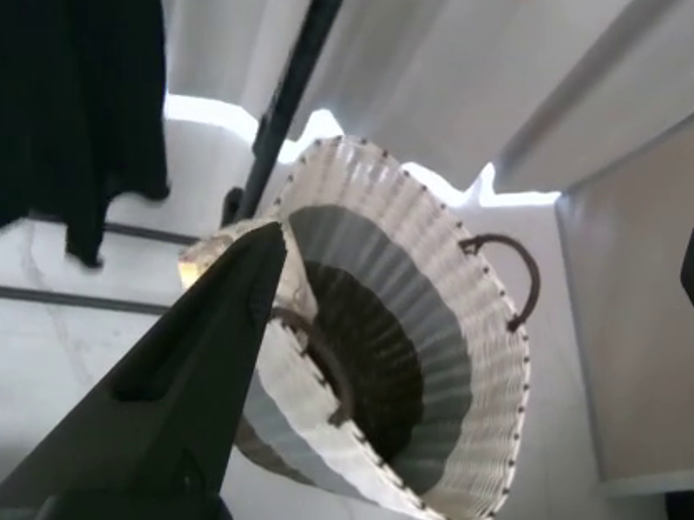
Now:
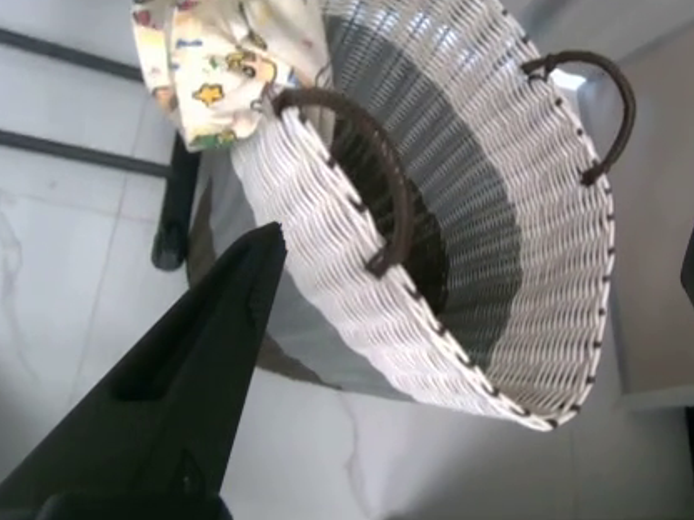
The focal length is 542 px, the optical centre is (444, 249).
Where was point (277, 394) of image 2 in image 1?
[287, 490]
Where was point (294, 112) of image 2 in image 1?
[278, 322]
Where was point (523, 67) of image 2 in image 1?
[460, 243]
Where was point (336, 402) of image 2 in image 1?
[337, 499]
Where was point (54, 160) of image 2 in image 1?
[119, 314]
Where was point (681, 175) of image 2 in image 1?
[641, 282]
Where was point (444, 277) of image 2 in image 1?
[421, 392]
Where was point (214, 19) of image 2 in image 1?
hidden
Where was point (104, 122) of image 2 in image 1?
[156, 280]
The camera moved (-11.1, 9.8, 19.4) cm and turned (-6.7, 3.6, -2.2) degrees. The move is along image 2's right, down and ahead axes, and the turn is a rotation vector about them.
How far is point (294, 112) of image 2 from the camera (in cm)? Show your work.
In image 1: (278, 322)
Lens distortion: small
Corrected for the turn = (278, 322) rotated by (6.7, -3.6, 2.2) degrees = (240, 252)
Shift in y = 252 - 112 = 140 px
Pixels from centre = 252 - 249 = 3 px
Depth = (focal length · move down - pixels from centre · move ahead) / shift = (542 · 9.8 - 3 · 19.4) / 140 = (5311.6 - 58.2) / 140 = 5253.4 / 140 = 37.5 cm
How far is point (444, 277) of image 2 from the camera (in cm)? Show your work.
In image 1: (421, 392)
Lens distortion: small
Corrected for the turn = (421, 392) rotated by (6.7, -3.6, 2.2) degrees = (383, 325)
Shift in x = 383 - 444 = -61 px
Pixels from centre = 383 - 444 = -61 px
Depth = (focal length · move right - pixels from centre · move ahead) / shift = (542 · (-11.1) - (-61) · 19.4) / (-61) = (-6016.2 - (-1183.4)) / (-61) = -4832.8 / (-61) = 79.2 cm
